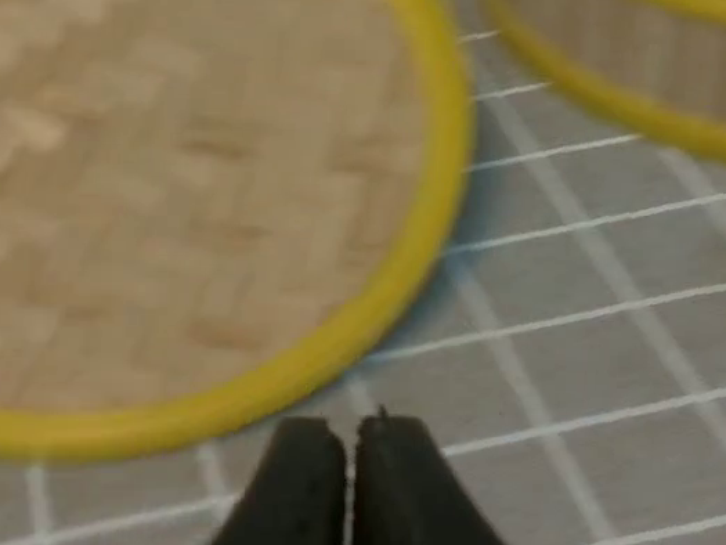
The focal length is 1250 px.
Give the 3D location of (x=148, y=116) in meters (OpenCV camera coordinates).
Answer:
(-0.070, -0.051, 0.405)

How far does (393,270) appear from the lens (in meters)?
0.369

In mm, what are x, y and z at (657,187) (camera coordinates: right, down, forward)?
(100, -29, 425)

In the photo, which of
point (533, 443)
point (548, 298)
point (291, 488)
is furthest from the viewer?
point (548, 298)

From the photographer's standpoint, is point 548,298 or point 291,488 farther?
point 548,298

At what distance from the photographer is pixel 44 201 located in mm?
389

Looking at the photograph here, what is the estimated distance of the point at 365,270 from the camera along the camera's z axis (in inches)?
14.69

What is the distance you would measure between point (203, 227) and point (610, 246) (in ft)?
0.427

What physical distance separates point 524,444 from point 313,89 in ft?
0.455

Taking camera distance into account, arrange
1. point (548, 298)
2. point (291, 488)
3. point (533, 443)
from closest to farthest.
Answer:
point (291, 488)
point (533, 443)
point (548, 298)

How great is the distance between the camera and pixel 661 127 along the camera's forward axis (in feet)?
1.434

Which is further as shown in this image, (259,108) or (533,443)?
(259,108)

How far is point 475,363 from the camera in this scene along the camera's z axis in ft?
1.208

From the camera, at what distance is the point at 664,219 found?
0.414 meters

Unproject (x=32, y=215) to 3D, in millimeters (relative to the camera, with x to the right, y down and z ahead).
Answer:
(-103, -18, 386)

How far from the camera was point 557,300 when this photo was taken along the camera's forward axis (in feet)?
1.269

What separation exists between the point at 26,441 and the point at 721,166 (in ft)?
0.814

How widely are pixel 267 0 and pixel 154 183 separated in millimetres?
77

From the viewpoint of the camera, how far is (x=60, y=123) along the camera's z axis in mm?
401

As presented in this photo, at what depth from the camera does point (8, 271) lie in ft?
1.231

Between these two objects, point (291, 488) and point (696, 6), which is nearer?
point (291, 488)

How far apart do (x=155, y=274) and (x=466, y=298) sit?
9.6 centimetres

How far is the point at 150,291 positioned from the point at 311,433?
0.268 metres
